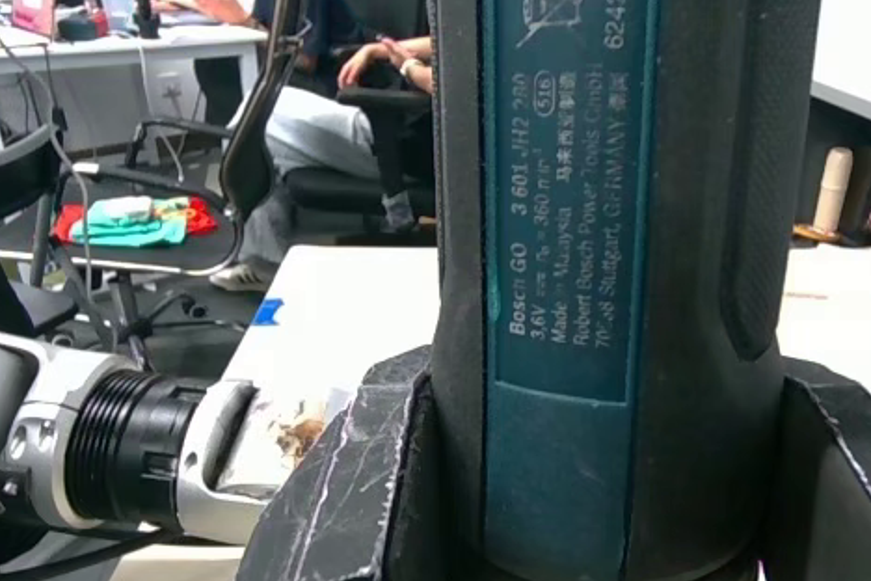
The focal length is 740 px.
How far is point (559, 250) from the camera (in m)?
0.063
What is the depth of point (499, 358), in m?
0.068
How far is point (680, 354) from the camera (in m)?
0.065
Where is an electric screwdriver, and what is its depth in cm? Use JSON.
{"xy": [626, 95], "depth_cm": 5.9}
